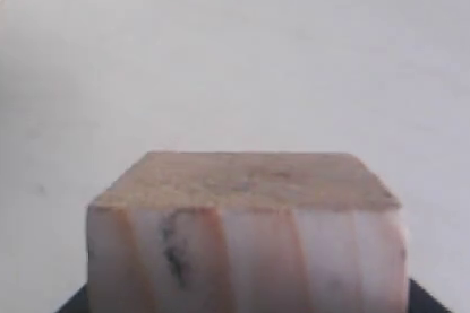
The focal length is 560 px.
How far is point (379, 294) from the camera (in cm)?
8.2
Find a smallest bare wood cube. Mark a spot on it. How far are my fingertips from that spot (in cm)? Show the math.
Where the fingertips would meet: pixel (247, 305), depth ≈ 12.0 cm
Smallest bare wood cube: pixel (248, 284), depth ≈ 8.0 cm
Forward = object depth − fingertip depth = 8.0 − 12.0 = -4.0 cm
Right of the fingertips ≈ 0.0 cm
Down from the fingertips ≈ -1.4 cm
Total distance = √(forward² + right² + down²) = √((-4.0)² + 0.0² + (-1.4)²) = 4.2 cm
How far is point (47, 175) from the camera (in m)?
0.201
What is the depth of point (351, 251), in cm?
8.0
